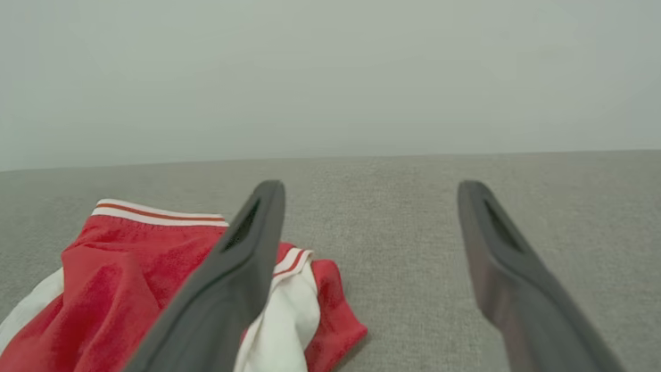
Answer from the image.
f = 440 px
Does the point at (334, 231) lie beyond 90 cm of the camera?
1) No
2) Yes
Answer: 1) No
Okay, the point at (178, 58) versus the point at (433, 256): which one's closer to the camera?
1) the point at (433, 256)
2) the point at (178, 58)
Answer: 1) the point at (433, 256)
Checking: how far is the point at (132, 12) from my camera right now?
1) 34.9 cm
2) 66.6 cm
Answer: 2) 66.6 cm
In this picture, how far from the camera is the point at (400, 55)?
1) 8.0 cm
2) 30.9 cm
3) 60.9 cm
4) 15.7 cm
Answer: 3) 60.9 cm
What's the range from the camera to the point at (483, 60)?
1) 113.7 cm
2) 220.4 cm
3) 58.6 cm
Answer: 3) 58.6 cm
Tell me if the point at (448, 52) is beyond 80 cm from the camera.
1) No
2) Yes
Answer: 1) No
